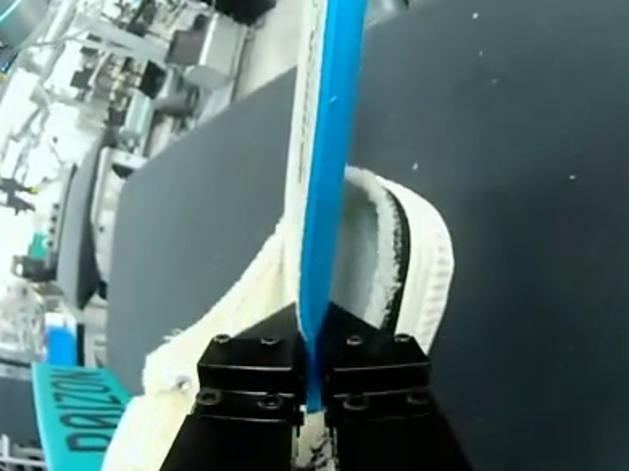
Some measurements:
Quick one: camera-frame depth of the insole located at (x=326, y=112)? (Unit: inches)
2.9 in
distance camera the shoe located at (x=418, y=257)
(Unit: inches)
5.2 in
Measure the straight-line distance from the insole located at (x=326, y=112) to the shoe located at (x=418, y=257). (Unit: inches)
3.1 in
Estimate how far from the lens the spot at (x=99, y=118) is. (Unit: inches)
123.6 in
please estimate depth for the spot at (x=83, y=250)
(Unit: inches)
39.5 in
